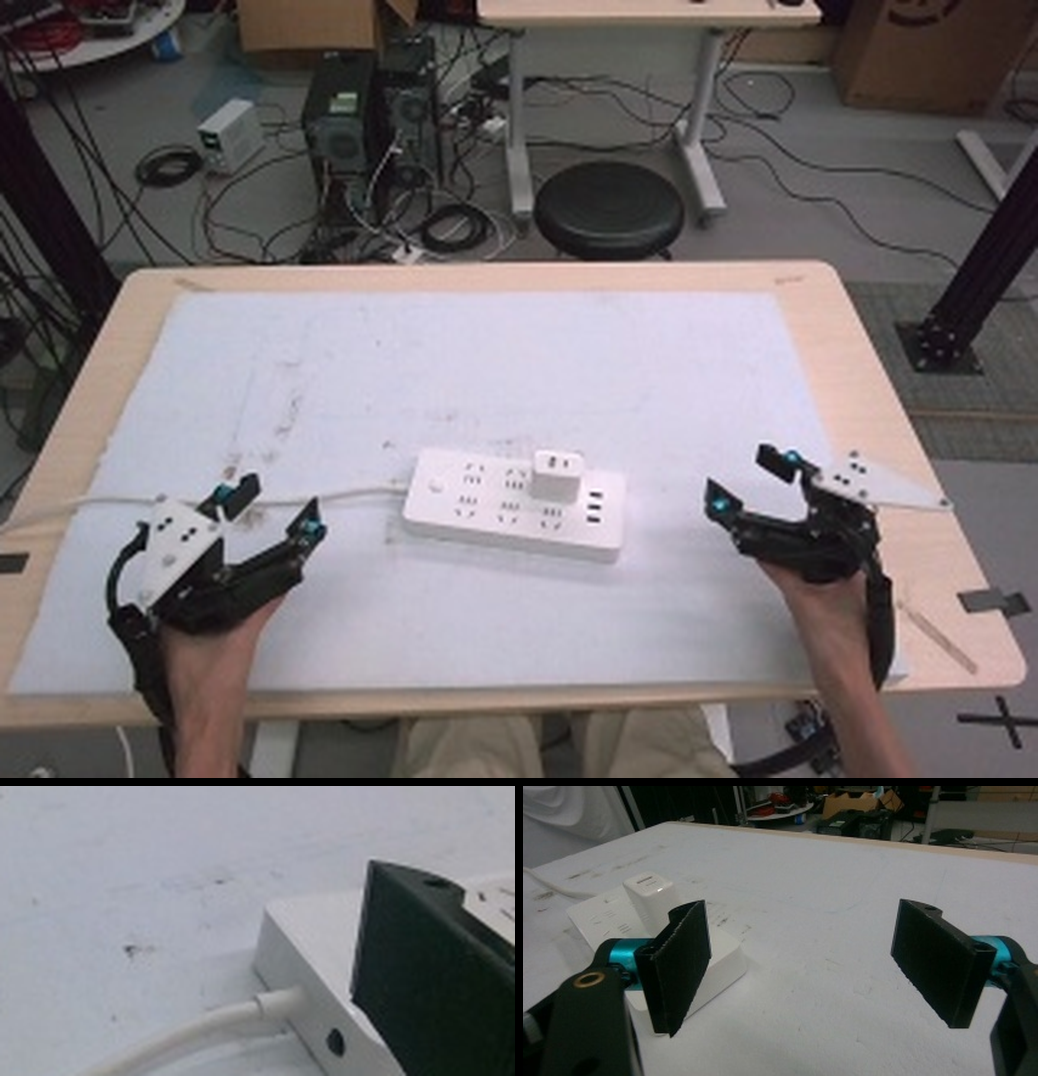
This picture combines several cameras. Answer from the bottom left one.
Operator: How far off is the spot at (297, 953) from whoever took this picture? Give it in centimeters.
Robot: That's 24.1 cm.
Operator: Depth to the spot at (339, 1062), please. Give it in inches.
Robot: Maybe 8.8 in.
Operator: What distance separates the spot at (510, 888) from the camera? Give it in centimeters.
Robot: Close to 30.4 cm.
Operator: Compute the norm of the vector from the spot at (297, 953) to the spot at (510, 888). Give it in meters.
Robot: approx 0.115 m
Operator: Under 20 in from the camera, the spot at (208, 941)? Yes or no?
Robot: yes
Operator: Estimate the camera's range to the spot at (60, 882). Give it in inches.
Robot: It's about 12.3 in away.
